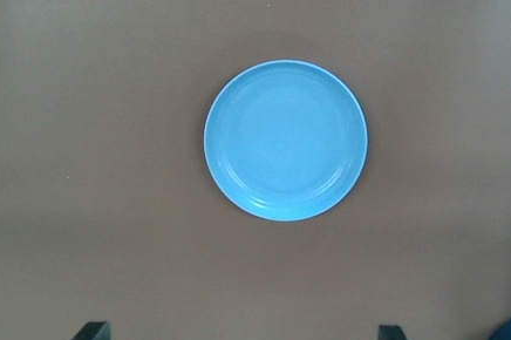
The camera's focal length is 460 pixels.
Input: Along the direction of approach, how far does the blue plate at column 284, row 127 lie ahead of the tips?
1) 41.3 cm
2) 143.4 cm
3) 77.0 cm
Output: 1
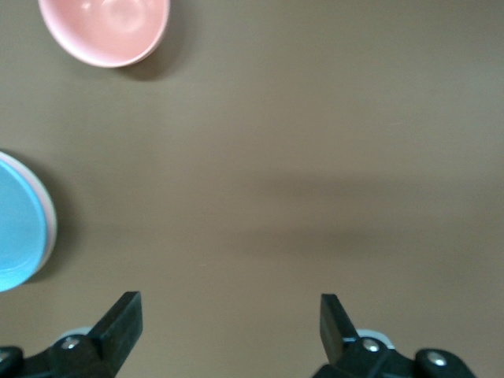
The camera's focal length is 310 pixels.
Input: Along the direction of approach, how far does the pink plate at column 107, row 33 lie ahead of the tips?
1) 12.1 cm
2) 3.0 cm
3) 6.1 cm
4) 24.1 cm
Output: 4
